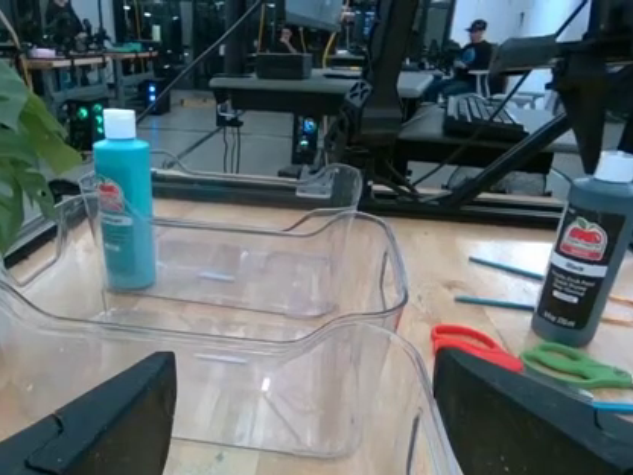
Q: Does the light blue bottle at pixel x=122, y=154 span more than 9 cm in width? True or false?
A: false
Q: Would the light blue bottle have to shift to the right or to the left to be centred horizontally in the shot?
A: right
